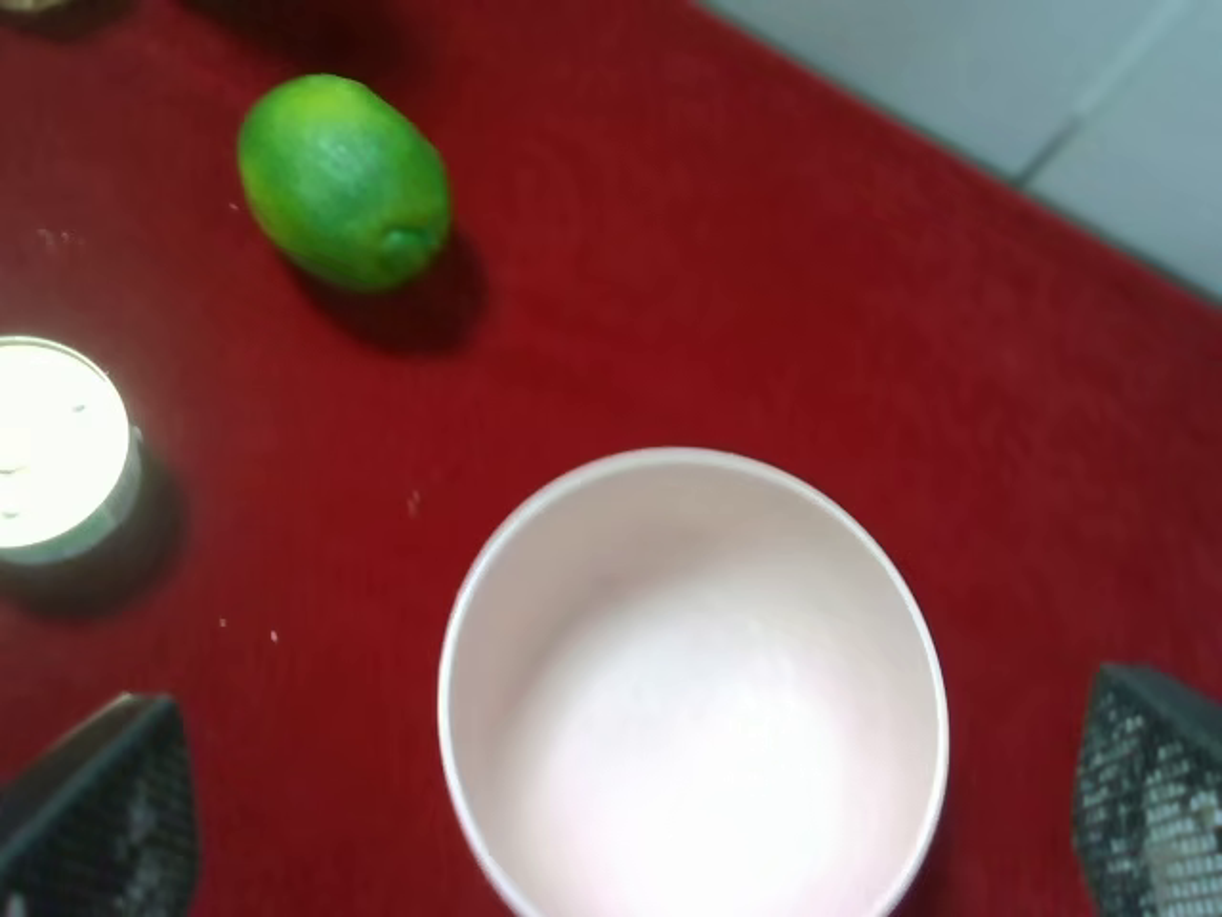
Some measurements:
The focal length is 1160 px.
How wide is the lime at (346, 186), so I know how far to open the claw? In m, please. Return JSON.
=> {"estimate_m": 0.08}
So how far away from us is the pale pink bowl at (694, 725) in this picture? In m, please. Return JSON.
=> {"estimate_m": 0.39}
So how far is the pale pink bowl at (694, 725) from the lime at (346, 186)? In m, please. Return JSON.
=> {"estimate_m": 0.21}
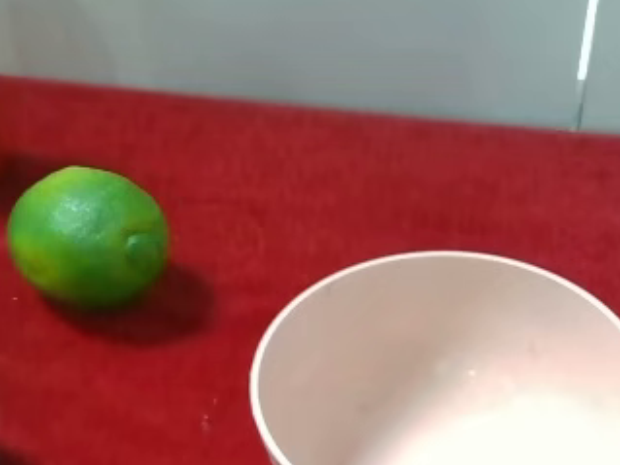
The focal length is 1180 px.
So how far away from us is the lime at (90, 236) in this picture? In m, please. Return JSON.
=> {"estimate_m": 0.53}
